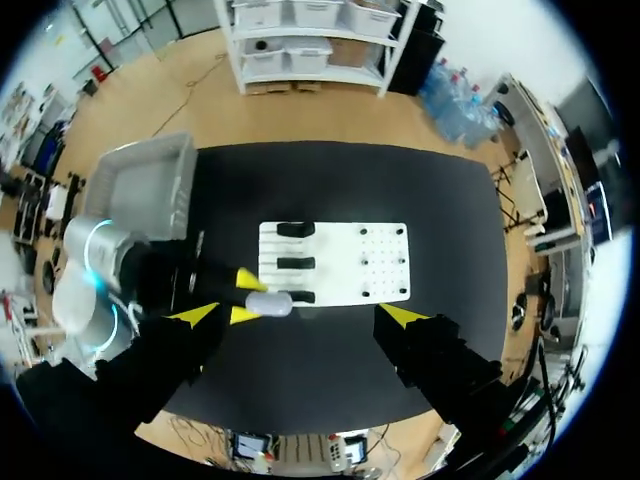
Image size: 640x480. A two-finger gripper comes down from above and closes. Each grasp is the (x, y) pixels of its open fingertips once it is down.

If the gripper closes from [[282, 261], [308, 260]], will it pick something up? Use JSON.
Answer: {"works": false, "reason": "too_narrow"}

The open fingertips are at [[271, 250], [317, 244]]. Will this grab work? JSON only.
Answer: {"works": false, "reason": "misses"}

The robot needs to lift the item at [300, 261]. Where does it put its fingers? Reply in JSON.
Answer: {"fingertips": [[270, 263], [320, 265]]}

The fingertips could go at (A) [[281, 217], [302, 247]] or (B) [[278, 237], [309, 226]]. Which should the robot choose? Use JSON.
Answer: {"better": "A", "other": "finger_hits_object"}

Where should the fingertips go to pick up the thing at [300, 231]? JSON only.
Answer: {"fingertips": [[295, 220], [296, 244]]}

